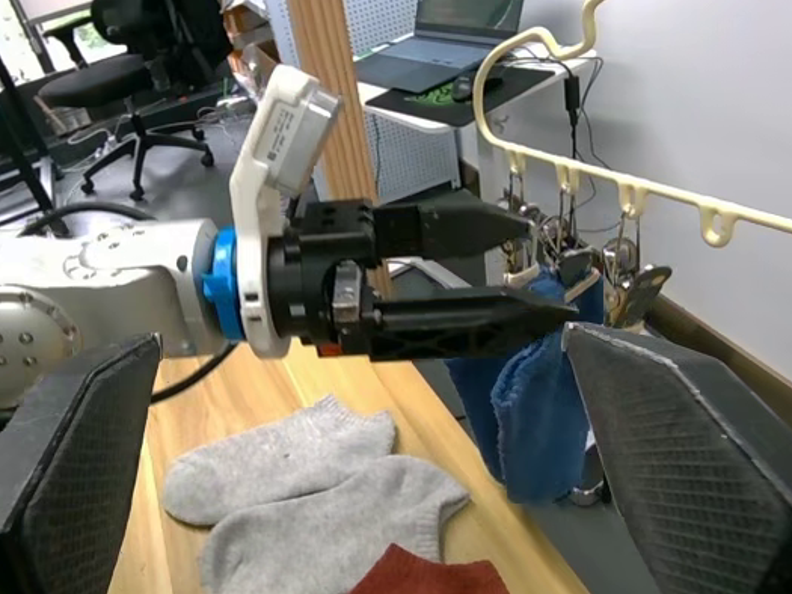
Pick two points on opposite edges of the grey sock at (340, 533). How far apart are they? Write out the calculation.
Real size ≈ 18.3 cm
Edges: (203, 583), (464, 490)
Size in the image = √((464 − 203)² + (583 − 490)²) = 277 px
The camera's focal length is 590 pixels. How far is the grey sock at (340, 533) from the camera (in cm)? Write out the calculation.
Depth = focal length × real size / size in the image = 590 × 18.3 / 277 = 39.0 cm
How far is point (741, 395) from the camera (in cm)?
7.1
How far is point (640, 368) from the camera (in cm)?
8.3
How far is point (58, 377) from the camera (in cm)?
7.8
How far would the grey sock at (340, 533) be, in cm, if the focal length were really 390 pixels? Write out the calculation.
Depth = focal length × real size / size in the image = 390 × 18.3 / 277 = 25.8 cm
